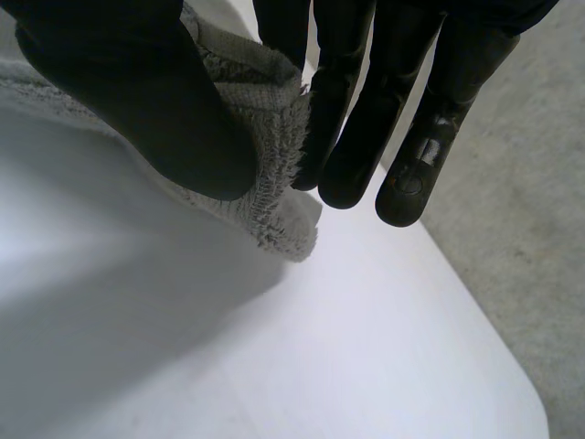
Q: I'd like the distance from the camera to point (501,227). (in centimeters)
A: ~61.0 centimeters.
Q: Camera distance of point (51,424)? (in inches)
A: ~6.0 inches.
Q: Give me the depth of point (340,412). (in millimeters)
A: ~269 millimeters.
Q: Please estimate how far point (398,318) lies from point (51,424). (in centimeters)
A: ~34.3 centimeters.
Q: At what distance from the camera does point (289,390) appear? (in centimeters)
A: ~24.8 centimeters.
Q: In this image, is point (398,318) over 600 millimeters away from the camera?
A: No.
